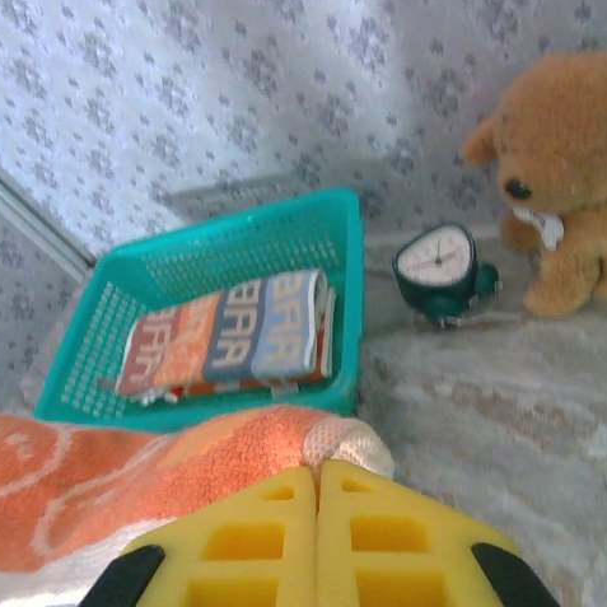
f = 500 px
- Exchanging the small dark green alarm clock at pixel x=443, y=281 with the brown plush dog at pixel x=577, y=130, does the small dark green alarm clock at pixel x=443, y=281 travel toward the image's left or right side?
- right
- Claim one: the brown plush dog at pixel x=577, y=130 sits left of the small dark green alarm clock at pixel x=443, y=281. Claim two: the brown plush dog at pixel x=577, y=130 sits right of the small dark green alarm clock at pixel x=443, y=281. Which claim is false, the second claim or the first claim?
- the first claim
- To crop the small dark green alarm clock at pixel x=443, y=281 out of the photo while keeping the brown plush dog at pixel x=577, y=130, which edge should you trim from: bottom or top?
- bottom
